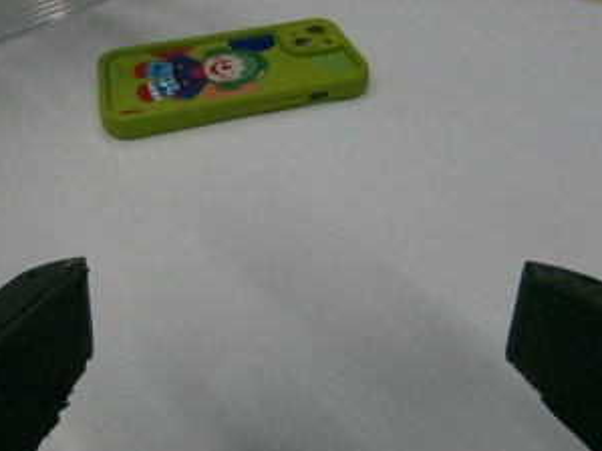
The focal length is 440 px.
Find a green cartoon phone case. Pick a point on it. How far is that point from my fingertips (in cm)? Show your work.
Where the fingertips would meet: pixel (290, 265), depth ≈ 11.2 cm
Green cartoon phone case: pixel (180, 83), depth ≈ 24.6 cm
Forward = object depth − fingertip depth = 24.6 − 11.2 = 13.4 cm
Right of the fingertips ≈ -5.1 cm
Down from the fingertips ≈ -9.4 cm
Total distance = √(forward² + right² + down²) = √(13.4² + (-5.1)² + (-9.4)²) = 17.1 cm
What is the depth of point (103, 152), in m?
0.230
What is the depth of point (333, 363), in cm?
15.3
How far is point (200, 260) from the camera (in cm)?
18.4
